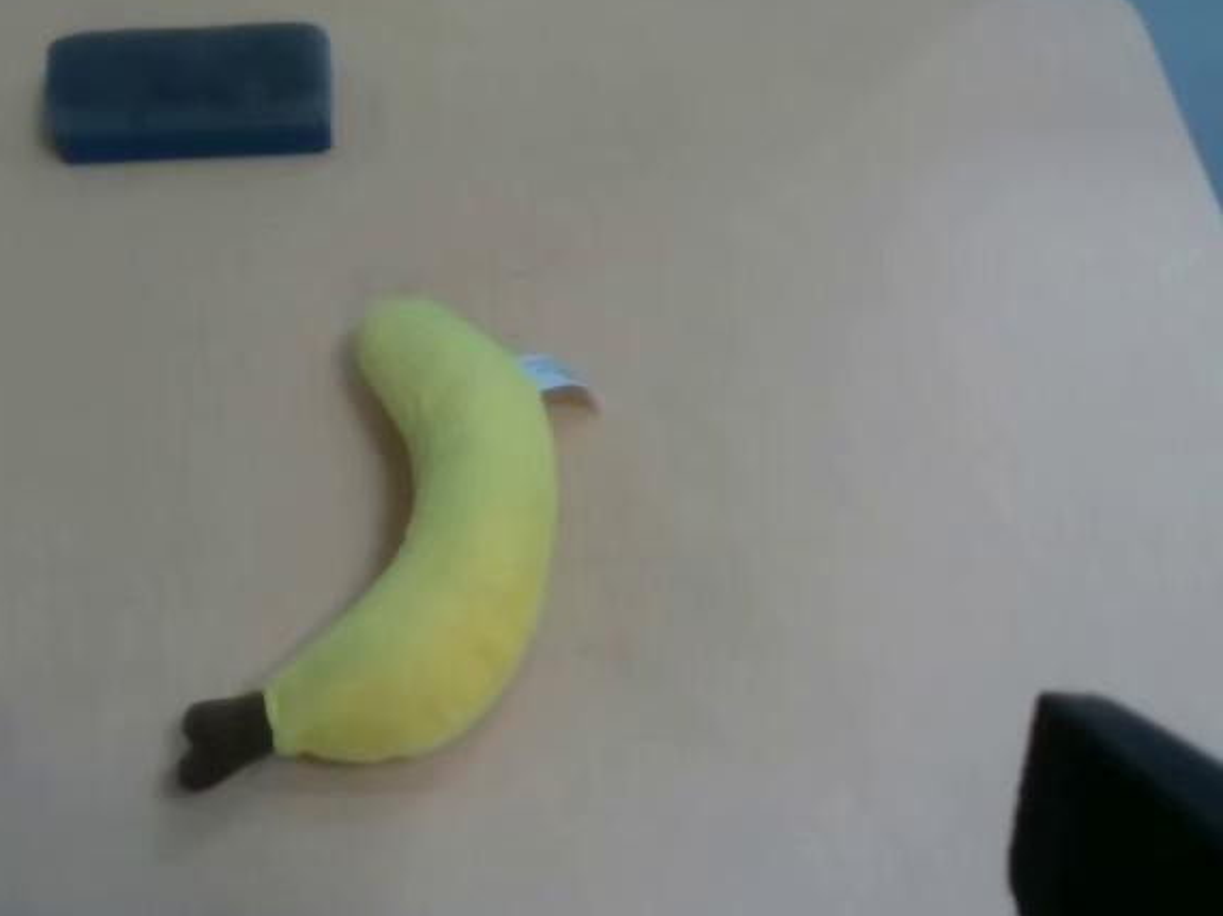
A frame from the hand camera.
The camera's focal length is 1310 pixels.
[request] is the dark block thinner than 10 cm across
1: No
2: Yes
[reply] 2: Yes
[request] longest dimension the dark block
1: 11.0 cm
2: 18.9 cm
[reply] 1: 11.0 cm
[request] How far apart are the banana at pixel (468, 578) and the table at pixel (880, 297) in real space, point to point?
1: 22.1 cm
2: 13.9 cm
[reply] 1: 22.1 cm
